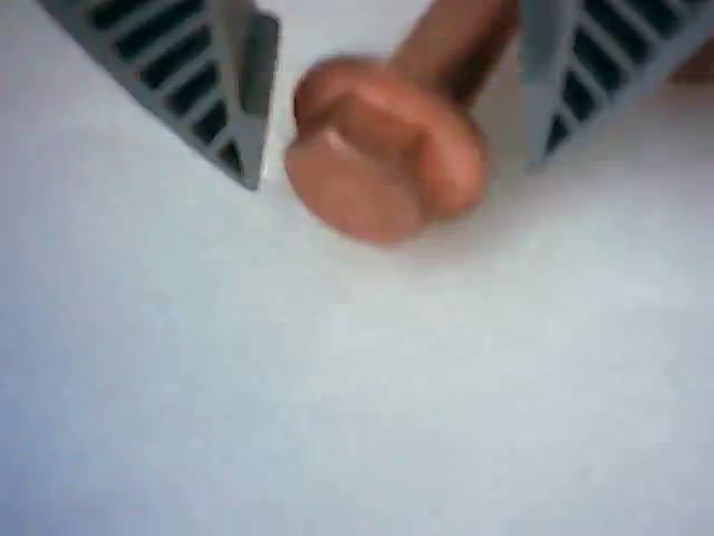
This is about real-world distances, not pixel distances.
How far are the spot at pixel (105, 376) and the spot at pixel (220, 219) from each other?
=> About 6.2 centimeters.
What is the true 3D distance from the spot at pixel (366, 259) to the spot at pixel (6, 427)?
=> About 12.0 centimeters.
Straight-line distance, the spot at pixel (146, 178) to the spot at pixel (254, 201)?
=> About 2.7 centimeters.
